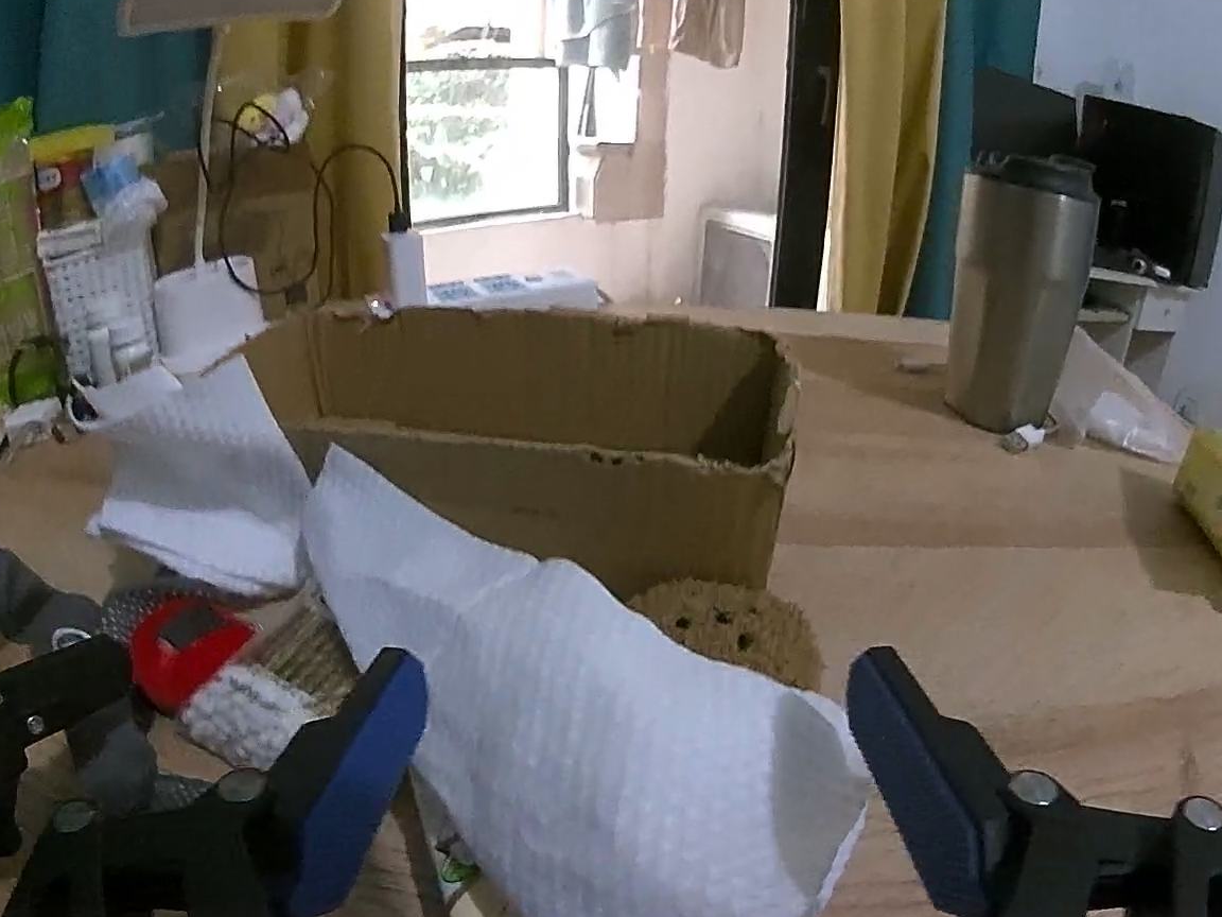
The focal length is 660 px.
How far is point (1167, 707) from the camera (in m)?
0.175
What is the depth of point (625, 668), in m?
0.125
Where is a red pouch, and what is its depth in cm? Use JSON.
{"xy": [185, 642], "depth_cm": 17.1}
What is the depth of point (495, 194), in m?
2.320
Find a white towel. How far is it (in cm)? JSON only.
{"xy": [601, 725], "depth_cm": 11.6}
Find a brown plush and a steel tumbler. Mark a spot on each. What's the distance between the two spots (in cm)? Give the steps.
Brown plush: at (731, 619), depth ≈ 19.0 cm
Steel tumbler: at (1015, 291), depth ≈ 31.7 cm
Difference across the image ≈ 23.9 cm
Depth difference = 31.7 - 19.0 = 12.7 cm
Straight-line distance = √(difference across the image² + depth difference²) = √(23.9² + 12.7²) = 27.1 cm
